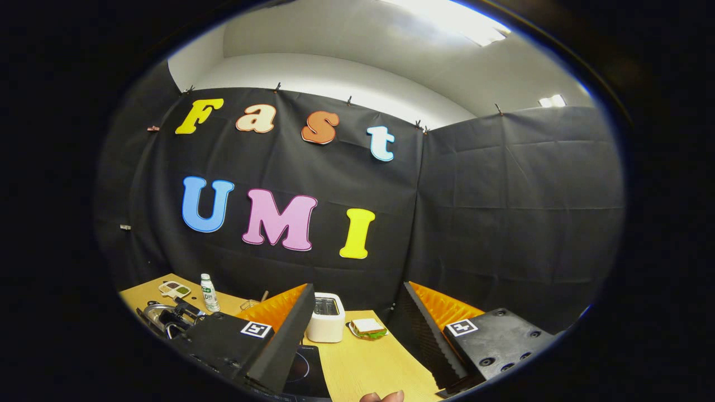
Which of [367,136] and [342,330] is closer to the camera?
[342,330]

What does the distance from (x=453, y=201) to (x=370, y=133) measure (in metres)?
0.696

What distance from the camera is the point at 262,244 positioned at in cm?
79.8

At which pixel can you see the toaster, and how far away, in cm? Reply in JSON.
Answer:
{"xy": [327, 318], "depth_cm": 44.0}

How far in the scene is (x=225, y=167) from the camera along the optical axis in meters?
0.758

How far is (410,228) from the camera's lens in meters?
1.104

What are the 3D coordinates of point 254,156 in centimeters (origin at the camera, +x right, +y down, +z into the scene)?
(-56.5, -30.3, 82.1)

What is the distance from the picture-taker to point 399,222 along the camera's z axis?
1.075 m

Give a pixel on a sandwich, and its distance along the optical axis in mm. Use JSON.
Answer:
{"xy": [366, 326], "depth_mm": 525}

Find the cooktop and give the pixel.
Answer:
[301,365]

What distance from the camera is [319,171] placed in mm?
939

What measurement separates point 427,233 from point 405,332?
2.498ft

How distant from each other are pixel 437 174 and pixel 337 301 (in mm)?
987

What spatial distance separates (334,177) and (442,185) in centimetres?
64.4

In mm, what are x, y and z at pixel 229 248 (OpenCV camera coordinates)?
(-670, 254, 733)

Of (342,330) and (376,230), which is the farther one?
(376,230)

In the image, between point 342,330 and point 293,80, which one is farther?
point 293,80

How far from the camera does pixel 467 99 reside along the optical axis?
5.833 ft

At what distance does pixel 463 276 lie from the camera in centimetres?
73.1

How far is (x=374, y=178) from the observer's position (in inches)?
41.26
